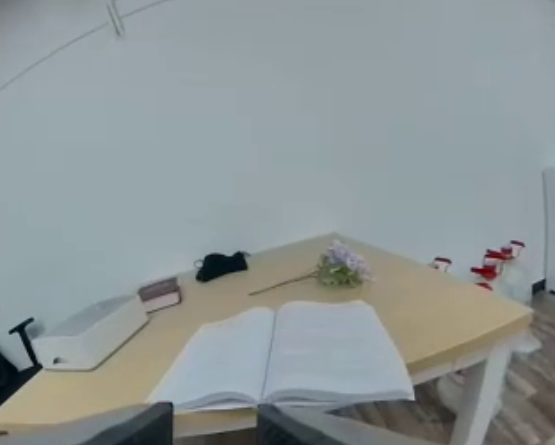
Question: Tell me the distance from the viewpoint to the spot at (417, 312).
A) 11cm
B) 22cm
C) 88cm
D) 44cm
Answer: D

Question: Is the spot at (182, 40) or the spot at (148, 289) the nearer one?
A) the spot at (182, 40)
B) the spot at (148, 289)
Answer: B

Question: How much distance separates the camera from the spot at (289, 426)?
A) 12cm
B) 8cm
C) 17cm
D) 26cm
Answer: B

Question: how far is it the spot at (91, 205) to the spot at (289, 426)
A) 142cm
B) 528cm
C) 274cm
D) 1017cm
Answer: A

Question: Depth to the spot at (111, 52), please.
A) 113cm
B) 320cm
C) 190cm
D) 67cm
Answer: A

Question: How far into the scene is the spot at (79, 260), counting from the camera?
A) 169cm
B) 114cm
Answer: B

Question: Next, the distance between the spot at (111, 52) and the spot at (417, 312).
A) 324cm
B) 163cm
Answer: B

